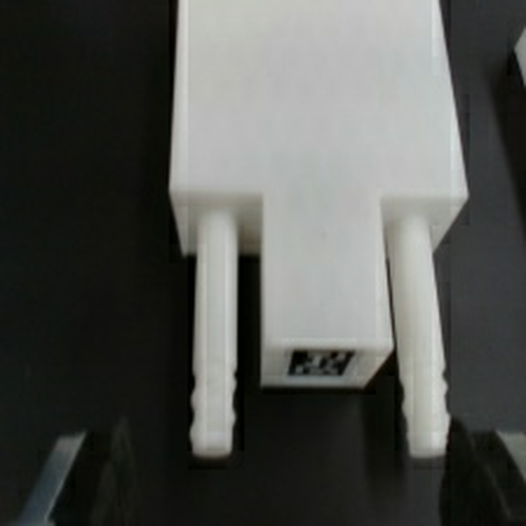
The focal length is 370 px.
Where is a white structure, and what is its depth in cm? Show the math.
Location: (315, 139)
Edge pixels: (179, 227), (447, 227)
Span in the image = 447 - 179 = 268 px
True span ≈ 9.8 cm
Depth = focal length * true span / span in the image = 370 * 9.8 / 268 = 13.5 cm
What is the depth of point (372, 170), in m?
0.129
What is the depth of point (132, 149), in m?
0.159
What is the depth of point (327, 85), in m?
0.136
